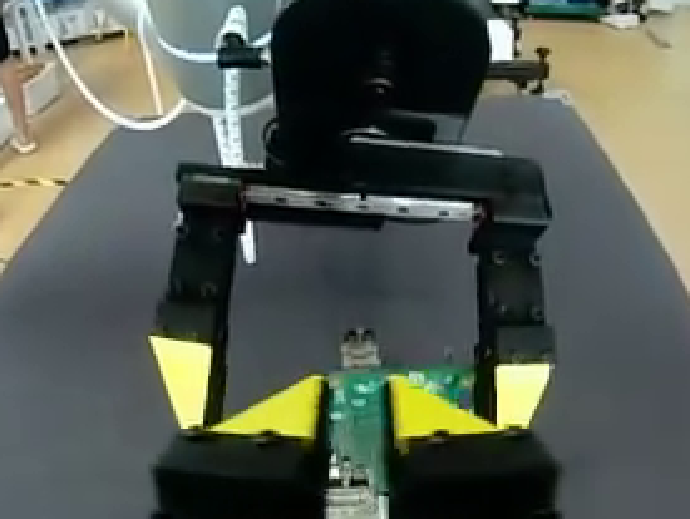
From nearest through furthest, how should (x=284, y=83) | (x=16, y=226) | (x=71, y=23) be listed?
(x=284, y=83) → (x=16, y=226) → (x=71, y=23)

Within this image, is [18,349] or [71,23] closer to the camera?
[18,349]

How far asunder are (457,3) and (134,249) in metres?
0.466

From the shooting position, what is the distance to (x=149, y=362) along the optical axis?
1.327ft

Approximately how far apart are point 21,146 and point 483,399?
3024 millimetres

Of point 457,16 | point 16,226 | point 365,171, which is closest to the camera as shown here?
point 457,16

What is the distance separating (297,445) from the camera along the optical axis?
89 mm

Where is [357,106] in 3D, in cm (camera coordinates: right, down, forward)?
(0.4, -5.0, 16.8)

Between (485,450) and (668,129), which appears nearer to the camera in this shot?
(485,450)

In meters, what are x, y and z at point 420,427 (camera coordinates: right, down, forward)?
(0.013, 0.031, 0.094)

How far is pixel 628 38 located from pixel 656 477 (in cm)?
355.5

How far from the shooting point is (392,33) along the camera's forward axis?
14.1 cm

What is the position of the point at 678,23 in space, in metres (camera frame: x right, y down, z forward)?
(2.601, -1.772, 3.224)

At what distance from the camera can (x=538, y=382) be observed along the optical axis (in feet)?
0.538

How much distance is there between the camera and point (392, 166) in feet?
0.596

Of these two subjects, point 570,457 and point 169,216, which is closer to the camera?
point 570,457

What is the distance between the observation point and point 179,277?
0.172 m

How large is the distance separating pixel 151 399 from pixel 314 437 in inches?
12.78

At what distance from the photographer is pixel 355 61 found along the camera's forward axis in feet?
0.494

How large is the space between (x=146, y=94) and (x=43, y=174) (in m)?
0.857

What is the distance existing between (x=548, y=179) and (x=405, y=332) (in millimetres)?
261

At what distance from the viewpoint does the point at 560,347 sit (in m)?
0.375

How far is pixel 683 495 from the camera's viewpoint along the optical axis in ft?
0.862
